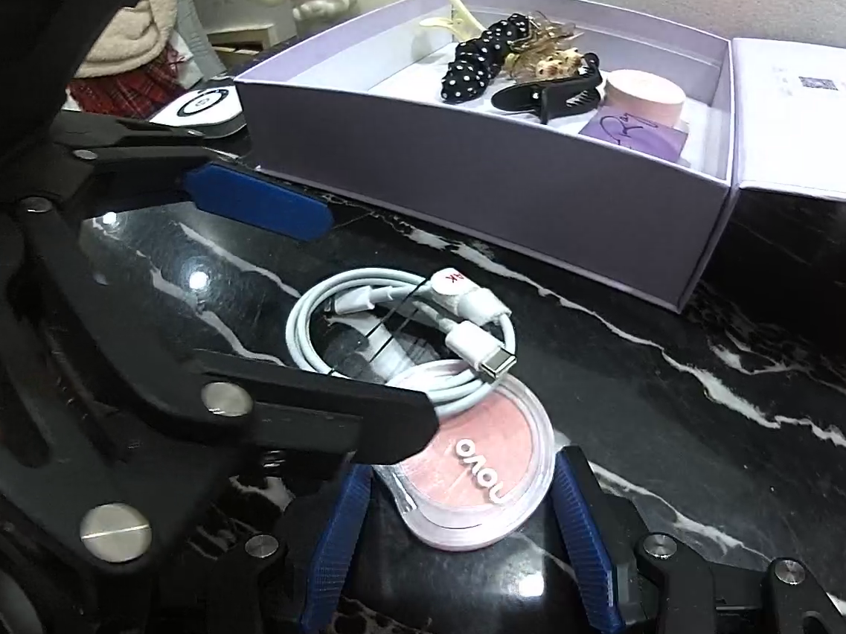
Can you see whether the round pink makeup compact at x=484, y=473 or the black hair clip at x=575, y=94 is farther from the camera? the black hair clip
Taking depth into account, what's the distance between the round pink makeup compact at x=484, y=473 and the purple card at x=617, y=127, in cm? approx. 18.2 centimeters
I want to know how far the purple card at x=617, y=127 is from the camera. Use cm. approx. 20.5 centimeters
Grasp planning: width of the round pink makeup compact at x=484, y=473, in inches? approx. 1.9 inches
